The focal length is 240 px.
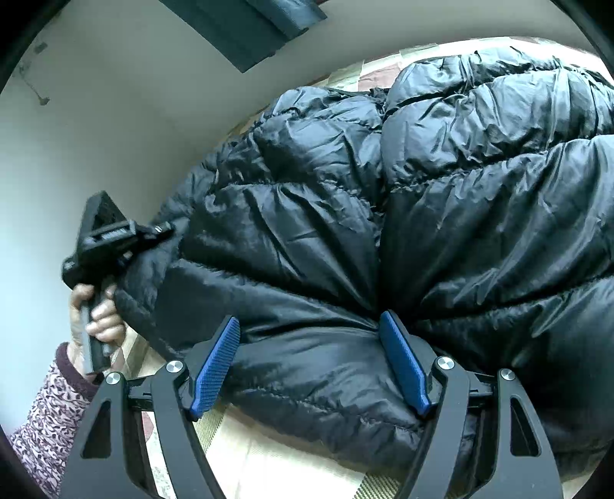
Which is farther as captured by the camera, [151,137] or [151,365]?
[151,137]

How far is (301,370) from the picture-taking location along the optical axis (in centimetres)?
9.2

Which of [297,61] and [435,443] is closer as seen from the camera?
[435,443]

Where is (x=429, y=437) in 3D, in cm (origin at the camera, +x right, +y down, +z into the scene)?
(3.0, 4.4, 4.1)

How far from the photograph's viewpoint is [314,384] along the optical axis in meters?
0.09

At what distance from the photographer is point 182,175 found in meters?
0.87

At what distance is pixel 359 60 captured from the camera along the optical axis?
0.48 m

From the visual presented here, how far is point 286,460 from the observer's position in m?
0.10

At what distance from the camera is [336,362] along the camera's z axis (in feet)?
0.30

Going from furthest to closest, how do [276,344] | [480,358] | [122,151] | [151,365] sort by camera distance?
1. [122,151]
2. [151,365]
3. [276,344]
4. [480,358]

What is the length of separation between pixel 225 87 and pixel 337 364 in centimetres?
91.7

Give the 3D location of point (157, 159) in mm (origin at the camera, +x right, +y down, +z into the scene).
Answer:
(-645, -416, 781)

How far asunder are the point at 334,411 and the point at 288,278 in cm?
6.9

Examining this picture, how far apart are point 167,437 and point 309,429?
2.50 inches

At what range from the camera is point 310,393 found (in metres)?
0.09

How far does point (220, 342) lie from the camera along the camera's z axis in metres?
0.09

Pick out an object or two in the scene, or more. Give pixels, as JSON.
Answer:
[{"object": "jacket", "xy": [384, 230]}]

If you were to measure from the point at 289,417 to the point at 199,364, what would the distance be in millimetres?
48
